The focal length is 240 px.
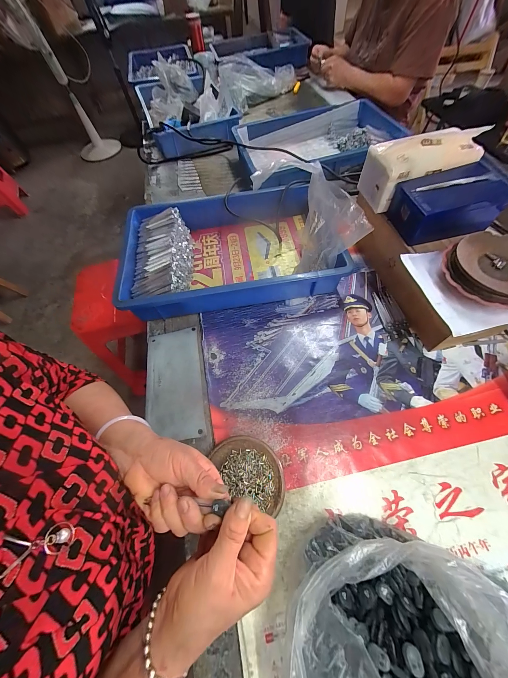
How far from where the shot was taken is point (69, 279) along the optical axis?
4.437 ft

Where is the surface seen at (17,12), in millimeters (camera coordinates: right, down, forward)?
(-1177, -1626, 1196)

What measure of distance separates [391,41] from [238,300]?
1107mm

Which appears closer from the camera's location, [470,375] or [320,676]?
[320,676]

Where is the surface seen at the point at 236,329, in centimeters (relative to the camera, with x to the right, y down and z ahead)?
(-3.4, -1.9, 46.7)

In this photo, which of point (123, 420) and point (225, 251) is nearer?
point (123, 420)

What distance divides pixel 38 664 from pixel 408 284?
23.10 inches

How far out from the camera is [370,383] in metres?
0.402

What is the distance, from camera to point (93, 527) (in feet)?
0.725

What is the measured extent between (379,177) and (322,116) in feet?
1.581

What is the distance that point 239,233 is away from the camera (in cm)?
58.3

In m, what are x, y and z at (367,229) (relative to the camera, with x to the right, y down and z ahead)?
(0.188, -0.180, 0.395)

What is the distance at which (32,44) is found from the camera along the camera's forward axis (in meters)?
1.292

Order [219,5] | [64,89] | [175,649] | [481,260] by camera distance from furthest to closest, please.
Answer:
[64,89]
[219,5]
[481,260]
[175,649]

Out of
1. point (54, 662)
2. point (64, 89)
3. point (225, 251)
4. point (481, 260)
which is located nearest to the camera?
point (54, 662)

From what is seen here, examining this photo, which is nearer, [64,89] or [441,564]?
[441,564]

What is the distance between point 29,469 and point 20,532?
0.043 m

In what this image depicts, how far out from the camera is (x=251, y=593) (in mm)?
198

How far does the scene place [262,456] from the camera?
348 mm

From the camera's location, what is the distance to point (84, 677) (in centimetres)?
17.4

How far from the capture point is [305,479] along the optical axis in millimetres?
342

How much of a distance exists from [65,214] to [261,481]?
210.4 cm

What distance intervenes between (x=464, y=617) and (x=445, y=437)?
0.639 ft
